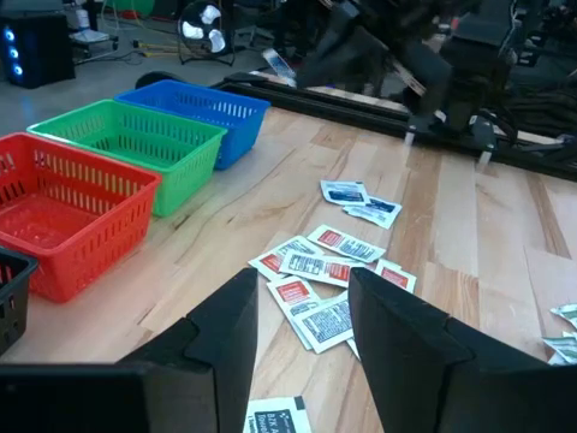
* **tool tip to the white alcohol packet at pixel (331,238) along axis:** 230 millimeters
* **end effector lateral offset to the white alcohol packet at pixel (331,238):** 44 millimeters right
